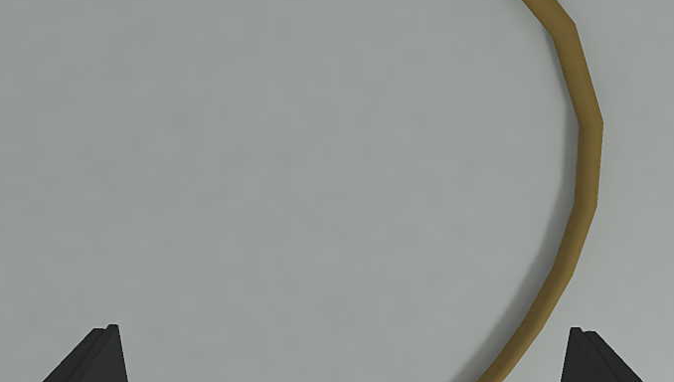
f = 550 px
(1) The point at (296,275) is less than 11cm from camera, true? Return a boolean.
Solution: false
(2) How much distance lies between the point at (565,111) and the point at (498,259), point to point? No need to be exact.
Solution: about 5cm
(3) In the actual world, the point at (250,161) is how far from the point at (255,39)? No need to be exact.
Solution: about 4cm
(4) What's the as-the-crow-flies distance from the point at (473,183) to the point at (296,275)? No need to be exact.
Solution: about 6cm
(5) What's the camera's distance to the point at (565,111)? No need to be exact.
Solution: about 16cm
(6) Tell me if the point at (255,39) is nearer to the camera than 40cm. Return a boolean.
Solution: true
(7) How far does the point at (250,161) lie from the point of view of this shot? No need to be exact.
Solution: about 17cm
